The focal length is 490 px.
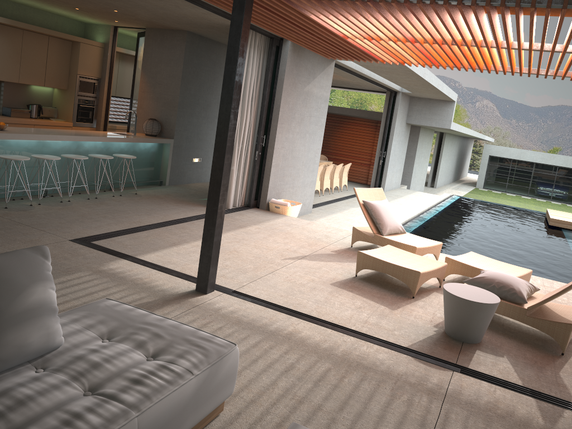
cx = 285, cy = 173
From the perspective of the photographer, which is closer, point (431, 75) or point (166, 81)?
point (166, 81)

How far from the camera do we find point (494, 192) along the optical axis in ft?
95.9

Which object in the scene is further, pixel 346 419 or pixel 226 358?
pixel 346 419

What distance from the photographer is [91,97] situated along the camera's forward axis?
10066mm

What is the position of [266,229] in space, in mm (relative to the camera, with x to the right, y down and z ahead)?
(-281, 827, 7189)

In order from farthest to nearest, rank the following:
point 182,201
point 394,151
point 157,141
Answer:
1. point 394,151
2. point 157,141
3. point 182,201

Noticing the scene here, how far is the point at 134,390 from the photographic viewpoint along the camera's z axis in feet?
6.89

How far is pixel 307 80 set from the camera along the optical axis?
30.2ft

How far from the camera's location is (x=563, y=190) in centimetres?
2900

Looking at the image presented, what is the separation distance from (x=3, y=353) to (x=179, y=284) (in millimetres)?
2440

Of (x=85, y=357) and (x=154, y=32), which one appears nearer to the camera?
(x=85, y=357)

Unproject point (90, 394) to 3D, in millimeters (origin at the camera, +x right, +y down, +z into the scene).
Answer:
(-821, 932, 2077)

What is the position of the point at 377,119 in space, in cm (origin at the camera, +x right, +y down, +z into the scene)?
(354, -207, 1914)

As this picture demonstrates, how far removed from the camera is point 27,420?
183cm

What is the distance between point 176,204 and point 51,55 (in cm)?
408

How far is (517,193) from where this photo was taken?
30.1m

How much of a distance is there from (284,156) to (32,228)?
4524 millimetres

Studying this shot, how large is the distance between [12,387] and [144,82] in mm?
8302

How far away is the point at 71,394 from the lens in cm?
203

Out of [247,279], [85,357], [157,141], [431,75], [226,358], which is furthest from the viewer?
[431,75]

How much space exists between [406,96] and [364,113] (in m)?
1.78

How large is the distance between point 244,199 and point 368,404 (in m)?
5.85

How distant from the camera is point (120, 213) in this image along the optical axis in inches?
268
